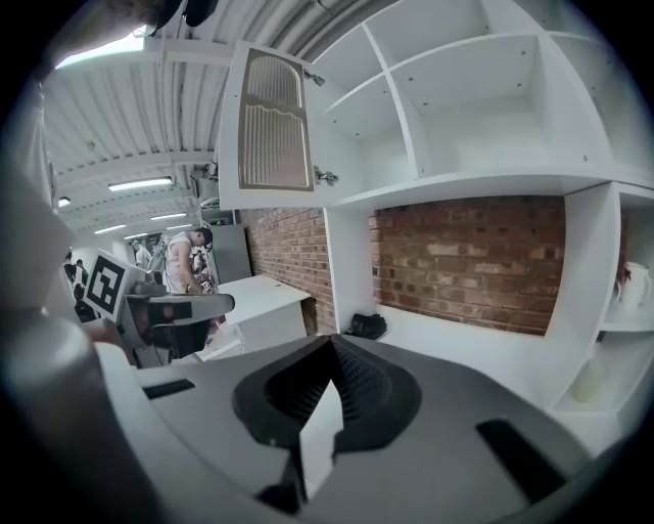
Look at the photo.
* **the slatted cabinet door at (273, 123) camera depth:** 335 mm
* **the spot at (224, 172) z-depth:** 281 mm
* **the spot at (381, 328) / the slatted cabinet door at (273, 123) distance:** 788 mm
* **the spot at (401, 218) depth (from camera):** 606 mm
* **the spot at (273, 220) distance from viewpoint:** 1487 mm
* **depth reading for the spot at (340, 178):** 511 mm
